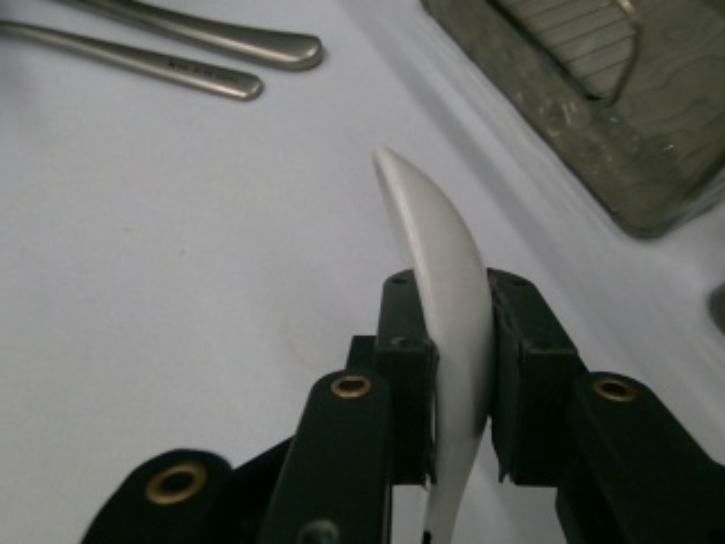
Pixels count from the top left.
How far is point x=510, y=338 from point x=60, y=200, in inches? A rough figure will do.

7 in

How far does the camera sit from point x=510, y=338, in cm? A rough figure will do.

8 cm

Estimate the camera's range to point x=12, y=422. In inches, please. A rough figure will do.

6 in

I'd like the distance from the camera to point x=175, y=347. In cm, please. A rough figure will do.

15 cm

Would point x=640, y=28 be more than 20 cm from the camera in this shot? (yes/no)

No

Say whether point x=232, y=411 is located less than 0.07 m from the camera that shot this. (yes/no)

No

